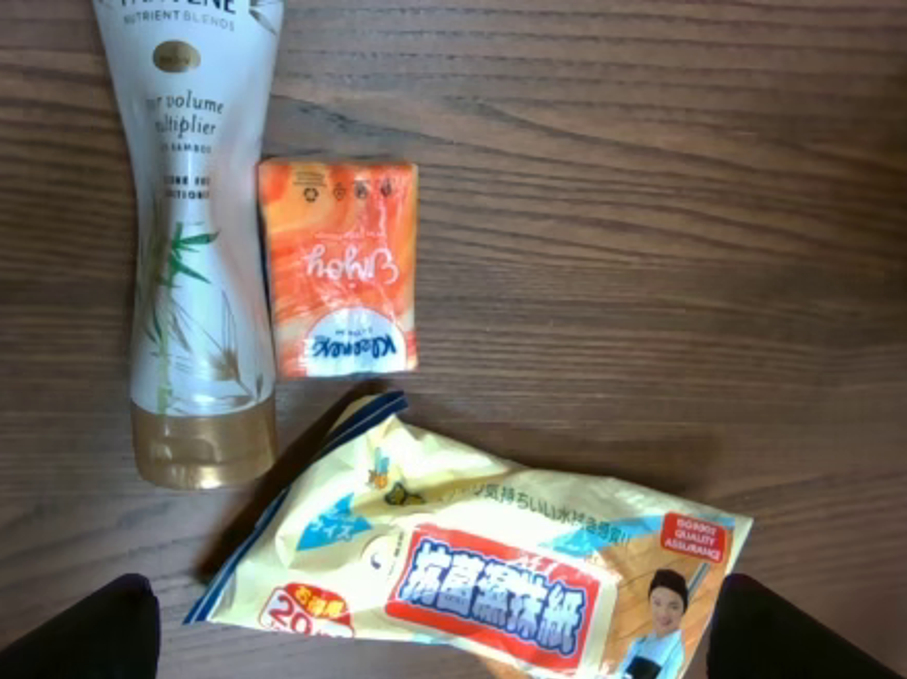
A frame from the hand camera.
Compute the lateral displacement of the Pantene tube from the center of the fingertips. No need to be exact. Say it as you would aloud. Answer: left six centimetres
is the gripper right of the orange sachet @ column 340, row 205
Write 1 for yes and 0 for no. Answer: 1
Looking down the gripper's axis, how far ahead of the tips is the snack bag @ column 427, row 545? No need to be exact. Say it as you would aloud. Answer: fourteen centimetres
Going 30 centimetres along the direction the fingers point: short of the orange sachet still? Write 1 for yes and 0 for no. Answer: 0
